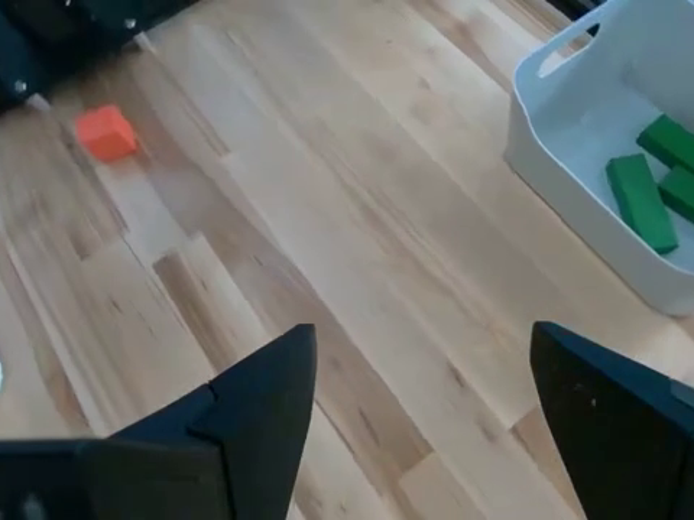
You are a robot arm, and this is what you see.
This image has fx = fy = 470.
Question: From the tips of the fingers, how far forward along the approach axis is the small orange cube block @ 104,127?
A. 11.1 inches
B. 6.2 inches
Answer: A

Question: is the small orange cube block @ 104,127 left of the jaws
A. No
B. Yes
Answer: B

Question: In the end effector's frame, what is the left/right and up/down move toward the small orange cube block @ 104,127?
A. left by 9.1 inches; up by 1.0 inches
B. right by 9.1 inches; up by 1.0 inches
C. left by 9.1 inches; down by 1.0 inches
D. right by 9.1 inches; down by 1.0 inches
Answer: A

